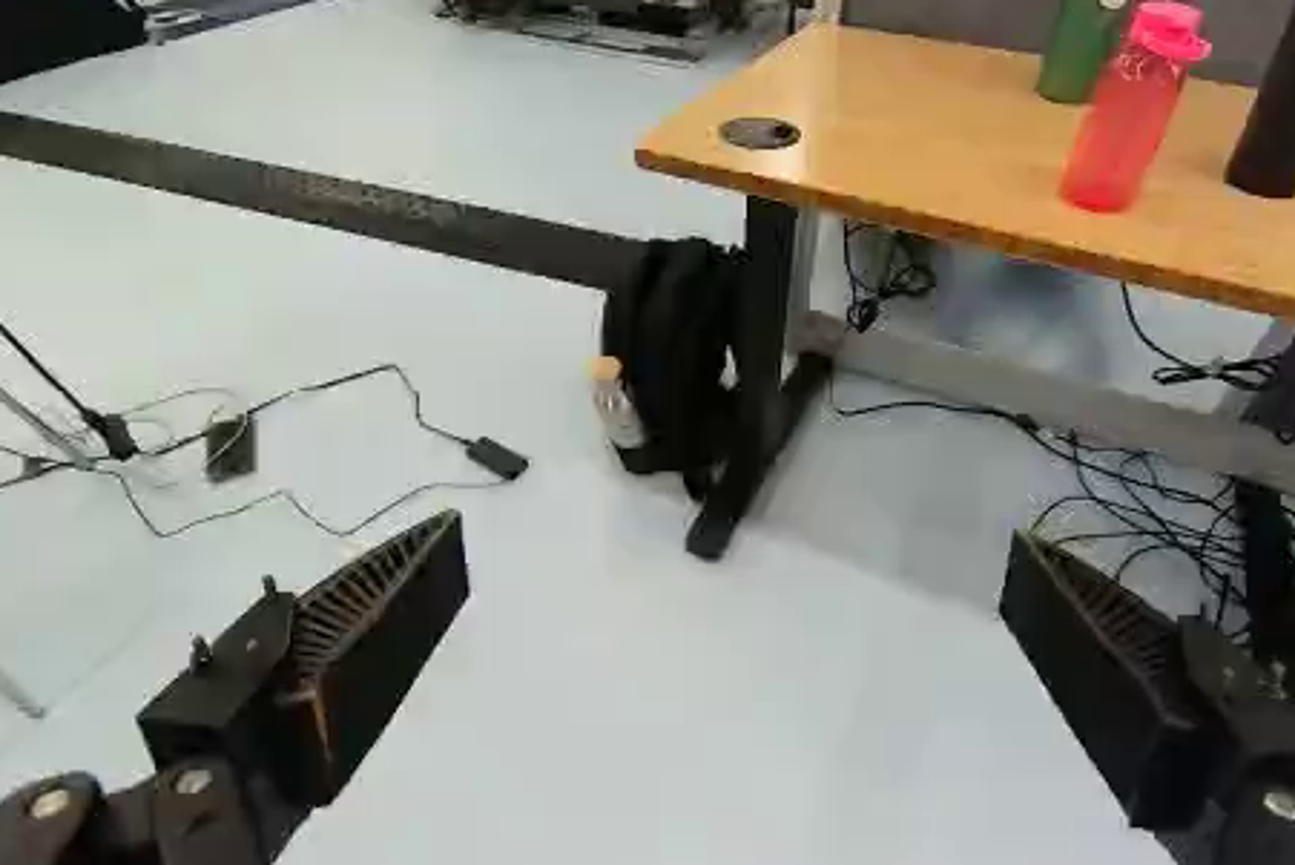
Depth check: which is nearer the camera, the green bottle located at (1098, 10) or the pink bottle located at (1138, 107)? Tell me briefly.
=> the pink bottle
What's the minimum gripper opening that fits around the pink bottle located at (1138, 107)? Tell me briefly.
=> About 0.072 m across.
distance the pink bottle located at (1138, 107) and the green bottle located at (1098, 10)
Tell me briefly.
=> Around 0.311 m.
